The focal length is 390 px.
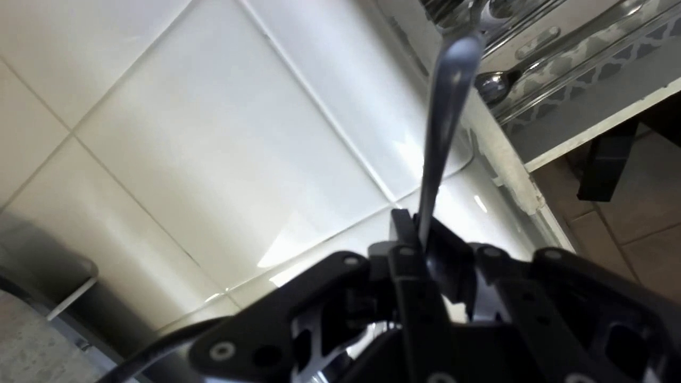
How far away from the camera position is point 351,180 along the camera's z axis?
0.760 feet

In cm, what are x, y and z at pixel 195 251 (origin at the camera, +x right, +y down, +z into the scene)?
(-10.9, 4.4, 28.9)

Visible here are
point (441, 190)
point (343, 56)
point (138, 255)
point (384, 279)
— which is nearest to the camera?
point (384, 279)

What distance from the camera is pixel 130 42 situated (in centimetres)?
22.4

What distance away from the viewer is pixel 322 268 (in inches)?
4.59

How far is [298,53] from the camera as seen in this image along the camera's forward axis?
204 mm

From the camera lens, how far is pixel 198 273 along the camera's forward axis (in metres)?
0.299

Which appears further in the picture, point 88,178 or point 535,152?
point 535,152

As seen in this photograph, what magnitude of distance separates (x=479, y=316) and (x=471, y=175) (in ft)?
0.395

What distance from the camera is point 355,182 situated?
23.2 cm

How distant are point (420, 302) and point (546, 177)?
114.0 cm

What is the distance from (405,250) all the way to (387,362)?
0.049 meters

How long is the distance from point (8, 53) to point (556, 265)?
12.81 inches

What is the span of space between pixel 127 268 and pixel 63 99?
0.137 meters

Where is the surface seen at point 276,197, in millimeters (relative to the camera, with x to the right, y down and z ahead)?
(-42, 3, 250)

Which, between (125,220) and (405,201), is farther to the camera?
(125,220)

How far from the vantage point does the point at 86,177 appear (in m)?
0.281

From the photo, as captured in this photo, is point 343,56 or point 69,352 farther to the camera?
point 69,352

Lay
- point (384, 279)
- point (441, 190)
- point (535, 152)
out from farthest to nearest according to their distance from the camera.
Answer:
point (535, 152), point (441, 190), point (384, 279)

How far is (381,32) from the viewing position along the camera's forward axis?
193 millimetres

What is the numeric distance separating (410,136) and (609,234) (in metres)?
1.177

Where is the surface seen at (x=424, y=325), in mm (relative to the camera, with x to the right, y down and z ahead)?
(18, 29, 86)

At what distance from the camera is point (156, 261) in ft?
0.996
